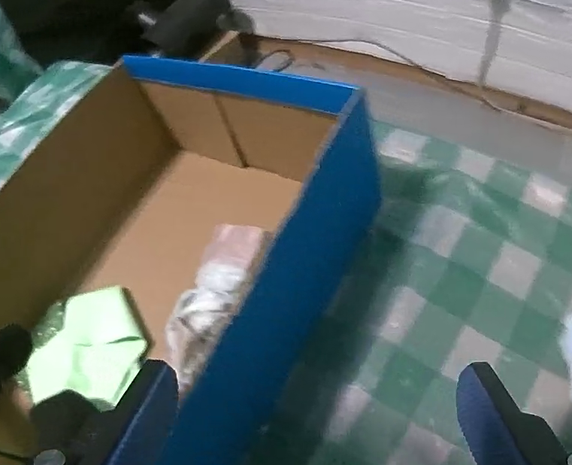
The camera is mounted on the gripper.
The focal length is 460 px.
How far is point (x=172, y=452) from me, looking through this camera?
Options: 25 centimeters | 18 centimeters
18 centimeters

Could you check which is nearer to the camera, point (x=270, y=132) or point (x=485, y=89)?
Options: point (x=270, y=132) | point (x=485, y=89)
point (x=270, y=132)

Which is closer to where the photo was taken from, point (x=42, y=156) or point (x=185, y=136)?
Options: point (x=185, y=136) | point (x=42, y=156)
point (x=42, y=156)

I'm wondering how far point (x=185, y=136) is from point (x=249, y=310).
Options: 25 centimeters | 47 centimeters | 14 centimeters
25 centimeters

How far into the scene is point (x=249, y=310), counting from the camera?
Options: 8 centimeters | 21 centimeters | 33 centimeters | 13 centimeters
21 centimeters

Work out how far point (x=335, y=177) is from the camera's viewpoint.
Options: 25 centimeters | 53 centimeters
25 centimeters

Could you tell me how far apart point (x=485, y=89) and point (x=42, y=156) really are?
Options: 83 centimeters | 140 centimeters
83 centimeters

